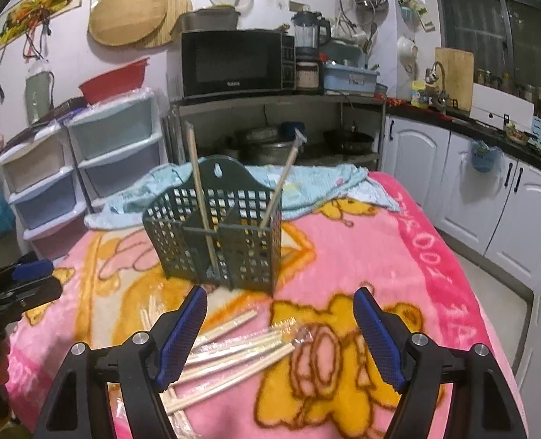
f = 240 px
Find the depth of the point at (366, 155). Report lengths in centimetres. Around 132.2 centimetres.
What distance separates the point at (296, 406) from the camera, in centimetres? Maybe 17.7 centimetres.
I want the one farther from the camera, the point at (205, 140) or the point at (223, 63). The point at (205, 140).
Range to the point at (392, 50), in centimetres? Approximately 119.8 centimetres.
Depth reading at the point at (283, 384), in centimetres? 19.9 centimetres.
